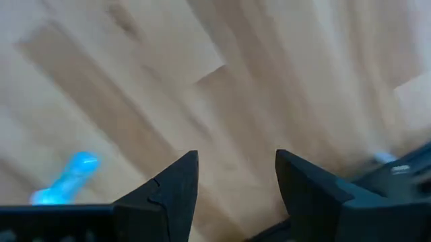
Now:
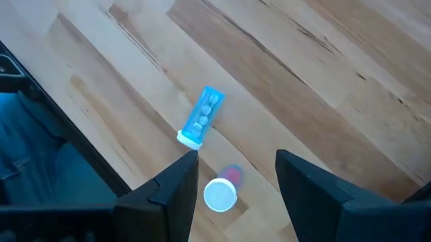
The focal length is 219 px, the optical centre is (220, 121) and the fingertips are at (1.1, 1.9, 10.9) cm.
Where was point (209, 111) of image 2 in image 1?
[83, 174]
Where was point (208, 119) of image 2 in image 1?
[81, 180]
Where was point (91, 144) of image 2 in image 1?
out of view
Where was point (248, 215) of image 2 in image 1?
out of view
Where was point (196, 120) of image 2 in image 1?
[68, 179]
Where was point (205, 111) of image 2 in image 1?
[77, 174]
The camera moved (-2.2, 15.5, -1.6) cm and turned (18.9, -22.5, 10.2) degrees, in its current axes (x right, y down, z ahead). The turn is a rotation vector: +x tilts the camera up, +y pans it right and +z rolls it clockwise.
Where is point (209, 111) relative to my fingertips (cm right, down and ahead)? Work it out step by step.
Match in image 1: (83, 174)
Lens distortion: small
Corrected for the turn = (83, 174) rotated by (-18.9, 22.5, -10.2) degrees = (189, 263)
Shift in y = 263 - 111 = 152 px
Pixels from centre = 263 - 121 = 142 px
Depth = (focal length * move down - pixels from centre * move ahead) / shift = (219 * 15.5 - 142 * (-1.6)) / 152 = (3394.5 - (-227.2)) / 152 = 3621.7 / 152 = 23.8 cm
Right of the camera = (x - centre x) * depth / focal length = (209 - 220) * 23.8 / 219 = -1.2 cm
Down from the camera = (y - centre y) * depth / focal length = (111 - 121) * 23.8 / 219 = -1.1 cm
From the fingertips = (right, down, depth) - fingertips = (-1.2, -1.1, 23.8) - (1.1, 1.9, 10.9) = (-2.3, -3.0, 12.9) cm
Is that point where the fingertips would close? no
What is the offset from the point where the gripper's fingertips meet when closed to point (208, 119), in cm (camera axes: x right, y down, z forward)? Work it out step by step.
Match in image 1: (81, 180)
Lens distortion: small
Corrected for the turn = (81, 180) rotated by (-18.9, 22.5, -10.2) degrees = (188, 270)
Shift in y = 270 - 119 = 151 px
Pixels from centre = 270 - 121 = 149 px
Depth = (focal length * move down - pixels from centre * move ahead) / shift = (219 * 15.5 - 149 * (-1.6)) / 151 = (3394.5 - (-238.4)) / 151 = 3632.9 / 151 = 24.1 cm
Right of the camera = (x - centre x) * depth / focal length = (208 - 220) * 24.1 / 219 = -1.3 cm
Down from the camera = (y - centre y) * depth / focal length = (119 - 121) * 24.1 / 219 = -0.2 cm
From the fingertips = (right, down, depth) - fingertips = (-1.3, -0.2, 24.1) - (1.1, 1.9, 10.9) = (-2.4, -2.1, 13.2) cm
Is that point where the fingertips would close? no
